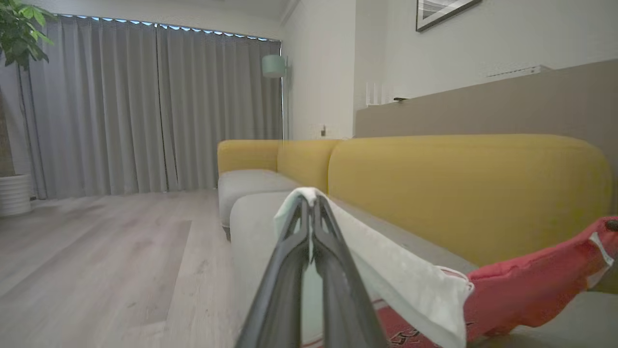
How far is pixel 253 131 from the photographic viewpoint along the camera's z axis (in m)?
3.334

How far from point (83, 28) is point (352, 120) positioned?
3.210 metres

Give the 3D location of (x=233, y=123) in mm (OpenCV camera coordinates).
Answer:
(-1027, -835, 3225)

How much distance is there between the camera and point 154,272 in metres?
1.147

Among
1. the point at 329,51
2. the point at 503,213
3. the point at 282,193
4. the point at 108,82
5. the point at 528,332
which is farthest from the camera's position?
the point at 108,82

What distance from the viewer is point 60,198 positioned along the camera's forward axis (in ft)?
8.492

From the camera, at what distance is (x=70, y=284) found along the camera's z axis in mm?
1029

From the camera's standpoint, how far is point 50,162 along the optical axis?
2517 mm

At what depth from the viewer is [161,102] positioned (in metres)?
2.864

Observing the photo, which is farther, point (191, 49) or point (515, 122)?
point (191, 49)

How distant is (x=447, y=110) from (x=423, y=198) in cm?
51.1

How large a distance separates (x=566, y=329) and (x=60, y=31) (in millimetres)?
4198

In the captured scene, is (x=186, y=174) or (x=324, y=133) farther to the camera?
(x=186, y=174)

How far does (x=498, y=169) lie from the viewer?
1.942 feet

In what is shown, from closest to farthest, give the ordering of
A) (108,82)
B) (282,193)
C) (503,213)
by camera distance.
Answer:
(503,213) < (282,193) < (108,82)

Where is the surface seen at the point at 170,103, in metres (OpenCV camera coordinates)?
(-1.729, -1.013, 2.899)

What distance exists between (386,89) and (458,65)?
57.1cm

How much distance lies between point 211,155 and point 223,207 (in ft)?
6.311

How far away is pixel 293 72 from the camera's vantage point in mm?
2912

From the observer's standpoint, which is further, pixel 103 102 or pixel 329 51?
pixel 103 102

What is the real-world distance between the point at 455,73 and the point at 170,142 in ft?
10.092

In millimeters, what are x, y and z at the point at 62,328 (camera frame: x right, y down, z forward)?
(-872, 512, 771)

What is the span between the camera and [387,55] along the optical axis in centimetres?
173.8
